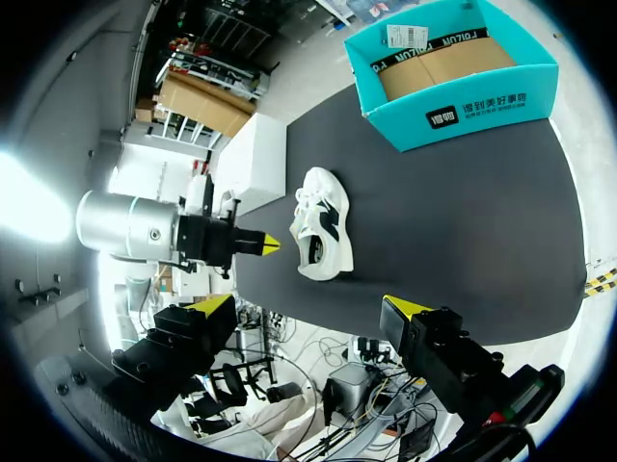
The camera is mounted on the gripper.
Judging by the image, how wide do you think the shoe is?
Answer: 12.9 centimeters
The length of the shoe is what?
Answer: 28.1 centimeters
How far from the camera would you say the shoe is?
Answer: 44.1 centimeters
